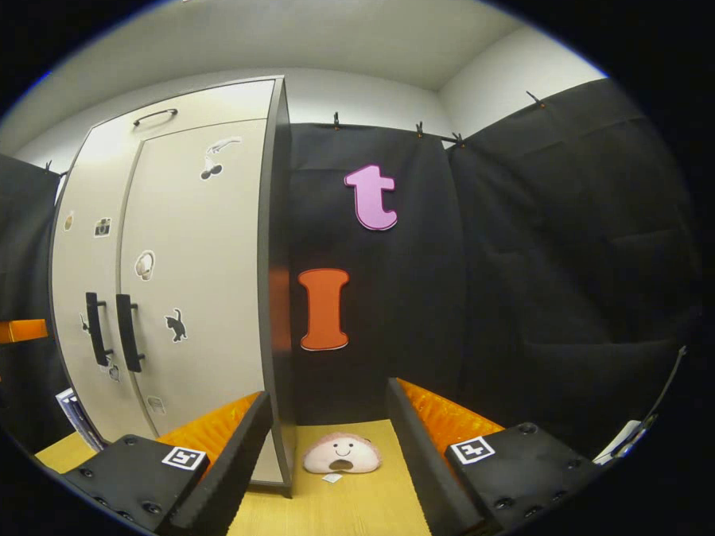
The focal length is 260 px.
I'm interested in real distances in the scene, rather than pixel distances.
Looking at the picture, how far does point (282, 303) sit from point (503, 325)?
0.79 m

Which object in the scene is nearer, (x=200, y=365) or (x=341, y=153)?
(x=200, y=365)

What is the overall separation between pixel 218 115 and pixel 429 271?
34.56 inches

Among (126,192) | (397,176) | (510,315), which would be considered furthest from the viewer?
(397,176)

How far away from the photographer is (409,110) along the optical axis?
1174mm

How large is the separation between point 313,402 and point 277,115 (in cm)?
100.7

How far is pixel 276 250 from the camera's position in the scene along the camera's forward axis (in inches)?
17.08

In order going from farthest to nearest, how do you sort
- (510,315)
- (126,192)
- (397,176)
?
(397,176) > (510,315) > (126,192)

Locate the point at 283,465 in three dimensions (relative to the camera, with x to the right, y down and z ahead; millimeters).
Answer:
(-129, 451, 346)

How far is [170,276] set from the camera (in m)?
0.32

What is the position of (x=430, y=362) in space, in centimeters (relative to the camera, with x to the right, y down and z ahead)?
(30.2, 41.5, 91.7)

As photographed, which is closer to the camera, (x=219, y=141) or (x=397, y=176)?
(x=219, y=141)

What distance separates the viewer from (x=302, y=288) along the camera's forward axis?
0.85 metres

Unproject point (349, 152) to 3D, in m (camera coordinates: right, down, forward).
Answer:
(-0.018, -0.550, 0.966)

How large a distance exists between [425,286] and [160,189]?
892 millimetres

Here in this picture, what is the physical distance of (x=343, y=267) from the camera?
35.50 inches

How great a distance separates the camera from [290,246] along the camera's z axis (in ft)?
2.85

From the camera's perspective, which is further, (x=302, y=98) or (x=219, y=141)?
(x=302, y=98)

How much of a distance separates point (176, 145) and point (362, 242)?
0.70m

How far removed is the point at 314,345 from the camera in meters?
0.84

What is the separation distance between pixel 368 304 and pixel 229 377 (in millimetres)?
624

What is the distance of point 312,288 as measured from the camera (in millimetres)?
862

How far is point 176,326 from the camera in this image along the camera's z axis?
0.31m
